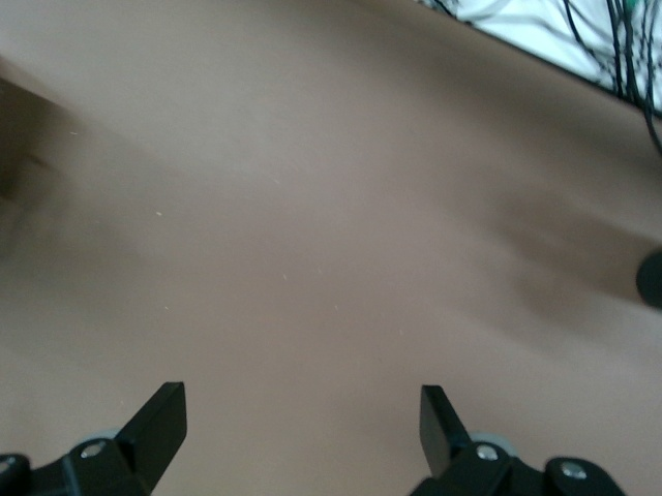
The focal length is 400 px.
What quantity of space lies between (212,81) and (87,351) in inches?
18.55

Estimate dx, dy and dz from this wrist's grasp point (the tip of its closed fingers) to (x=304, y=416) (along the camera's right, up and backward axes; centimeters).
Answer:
(-3.4, -19.7, -44.8)

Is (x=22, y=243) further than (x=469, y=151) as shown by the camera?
Yes

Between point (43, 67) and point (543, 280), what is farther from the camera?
point (43, 67)

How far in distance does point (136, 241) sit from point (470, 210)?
0.51 meters

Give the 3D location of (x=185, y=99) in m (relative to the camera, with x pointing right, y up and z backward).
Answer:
(-0.227, 0.231, -0.611)

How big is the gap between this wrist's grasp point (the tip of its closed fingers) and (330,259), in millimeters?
440

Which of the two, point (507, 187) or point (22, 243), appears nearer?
point (507, 187)

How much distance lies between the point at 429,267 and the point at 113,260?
1.609 feet

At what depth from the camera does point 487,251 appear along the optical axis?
585 millimetres

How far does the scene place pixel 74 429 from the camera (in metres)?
0.64

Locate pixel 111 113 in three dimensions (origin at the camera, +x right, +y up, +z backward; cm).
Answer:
(-34.8, 21.4, -62.0)

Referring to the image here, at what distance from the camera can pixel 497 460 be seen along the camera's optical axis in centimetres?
10.1

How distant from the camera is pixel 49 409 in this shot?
64.3cm

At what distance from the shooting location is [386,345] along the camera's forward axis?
1.965ft

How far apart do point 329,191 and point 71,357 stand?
490mm

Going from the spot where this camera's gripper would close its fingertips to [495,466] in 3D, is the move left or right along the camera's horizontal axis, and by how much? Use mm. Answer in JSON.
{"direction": "right", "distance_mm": 51}

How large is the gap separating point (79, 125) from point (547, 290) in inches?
29.87

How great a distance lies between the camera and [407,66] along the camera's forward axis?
1.923 ft

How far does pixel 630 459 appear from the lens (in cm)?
57.7

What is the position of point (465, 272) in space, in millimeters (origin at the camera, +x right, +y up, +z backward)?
(195, -33, -588)

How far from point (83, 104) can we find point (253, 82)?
0.903 feet

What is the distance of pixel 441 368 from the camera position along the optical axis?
23.38 inches

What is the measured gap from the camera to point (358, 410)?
60.5 centimetres

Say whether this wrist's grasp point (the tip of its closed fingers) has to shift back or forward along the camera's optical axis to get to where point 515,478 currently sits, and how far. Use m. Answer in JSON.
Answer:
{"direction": "back", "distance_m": 0.065}
